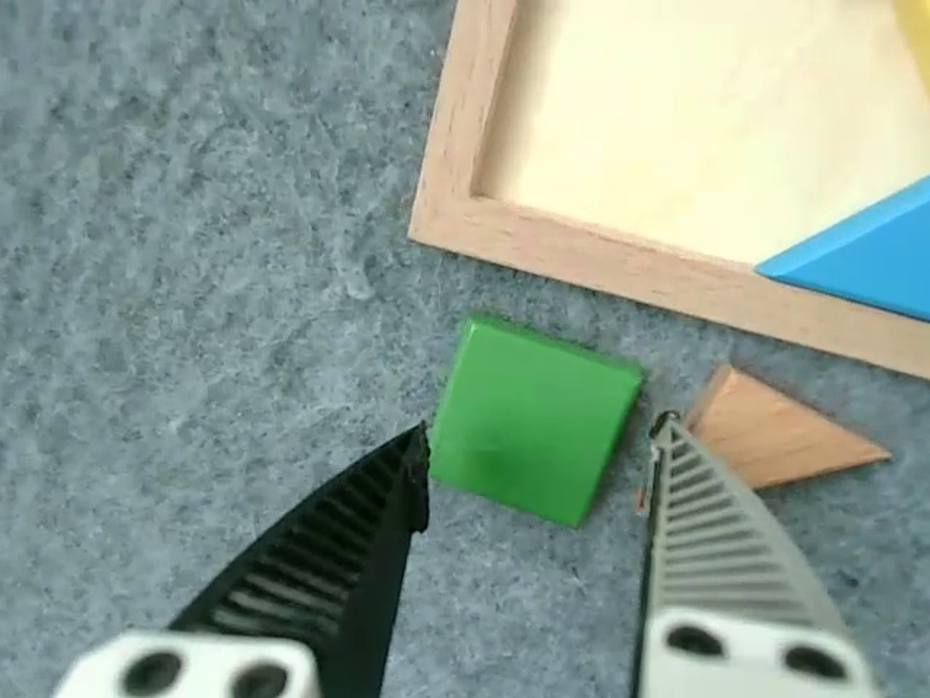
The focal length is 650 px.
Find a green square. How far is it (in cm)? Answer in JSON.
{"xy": [534, 407], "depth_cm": 12.8}
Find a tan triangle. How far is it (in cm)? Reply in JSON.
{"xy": [773, 439], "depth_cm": 12.3}
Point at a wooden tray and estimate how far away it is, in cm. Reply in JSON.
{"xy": [634, 149], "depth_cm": 11.7}
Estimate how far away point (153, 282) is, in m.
0.139
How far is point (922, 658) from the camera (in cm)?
14.5
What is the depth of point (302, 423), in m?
0.145
